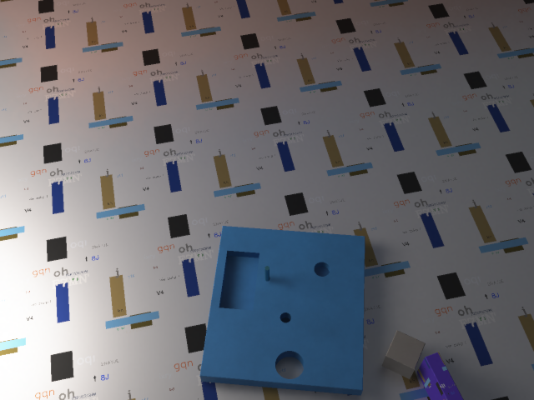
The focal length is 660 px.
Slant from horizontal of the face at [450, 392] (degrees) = 1 deg
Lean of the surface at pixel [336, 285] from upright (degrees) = 90 deg
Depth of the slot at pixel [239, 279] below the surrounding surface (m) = 0.014 meters
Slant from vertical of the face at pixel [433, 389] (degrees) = 0 deg
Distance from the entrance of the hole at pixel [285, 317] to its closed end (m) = 0.016 meters
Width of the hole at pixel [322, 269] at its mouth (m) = 0.021 meters
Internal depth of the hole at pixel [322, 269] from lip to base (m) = 0.012 meters
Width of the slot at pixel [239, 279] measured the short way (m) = 0.043 meters
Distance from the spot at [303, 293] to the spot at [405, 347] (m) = 0.142 meters
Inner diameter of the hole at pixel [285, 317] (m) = 0.014 meters
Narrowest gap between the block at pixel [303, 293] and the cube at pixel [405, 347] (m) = 0.025 meters
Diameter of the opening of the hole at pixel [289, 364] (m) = 0.035 meters
